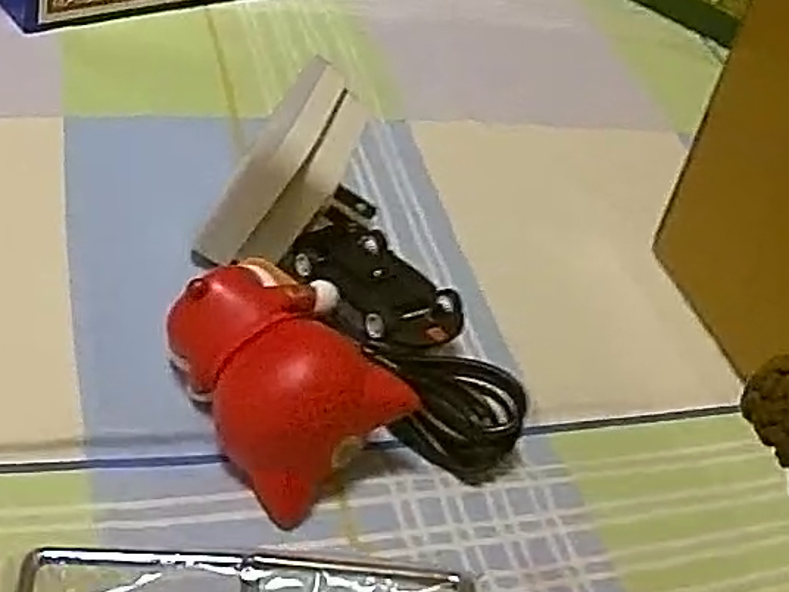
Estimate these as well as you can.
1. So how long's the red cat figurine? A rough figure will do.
Around 7 cm, longest side.
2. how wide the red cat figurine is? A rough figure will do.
I'd say 4 cm.
